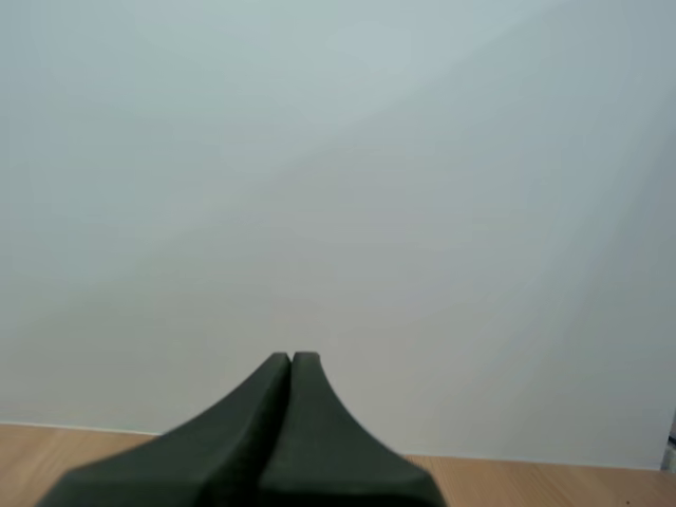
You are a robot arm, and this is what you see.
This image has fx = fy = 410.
Check whether the distance from the camera to the surface at x=115, y=394 is below 72 centimeters. (Y/N)
Y

what is distance of the surface at x=543, y=116 to the camera
Tell me briefly.
Roughly 38.7 centimeters from the viewpoint.

What's the straight distance from the surface at x=115, y=394 over to the surface at x=656, y=120? Tell me briefly.
Straight line: 60.9 centimeters.

Depth reading at the surface at x=511, y=218? Tell me briefly.
It's 40.3 centimeters away.

How far is the surface at x=656, y=120 from where the picture was taken? Tell me briefly.
Close to 39.7 centimeters.

Please tell me the depth of the surface at x=261, y=115 as seen from the camera. Tell me briefly.
Somewhere near 36.7 centimeters.

